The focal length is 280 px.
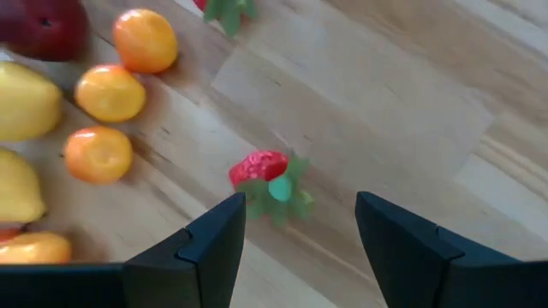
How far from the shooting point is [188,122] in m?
0.161

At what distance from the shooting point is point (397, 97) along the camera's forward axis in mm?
147

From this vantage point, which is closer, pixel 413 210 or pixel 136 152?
pixel 413 210

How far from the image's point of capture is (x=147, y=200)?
16.2 cm

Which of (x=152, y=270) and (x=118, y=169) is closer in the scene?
(x=152, y=270)

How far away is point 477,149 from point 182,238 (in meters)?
0.146

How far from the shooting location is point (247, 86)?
0.157 meters

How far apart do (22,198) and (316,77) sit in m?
0.172

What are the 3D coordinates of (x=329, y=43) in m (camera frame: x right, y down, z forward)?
(0.027, -0.062, 0.153)

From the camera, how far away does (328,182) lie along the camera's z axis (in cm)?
14.9

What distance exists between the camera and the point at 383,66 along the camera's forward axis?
148 millimetres

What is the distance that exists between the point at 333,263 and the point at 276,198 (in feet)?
0.153

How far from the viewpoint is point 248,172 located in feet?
0.462

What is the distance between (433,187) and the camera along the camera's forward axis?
142 millimetres

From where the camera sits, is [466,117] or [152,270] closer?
[152,270]

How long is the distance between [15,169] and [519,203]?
0.264 m

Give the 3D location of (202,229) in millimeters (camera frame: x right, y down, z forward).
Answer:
(-20, 20, 73)

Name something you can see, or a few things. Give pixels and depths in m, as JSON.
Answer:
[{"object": "strawberry", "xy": [259, 168], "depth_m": 0.139}]
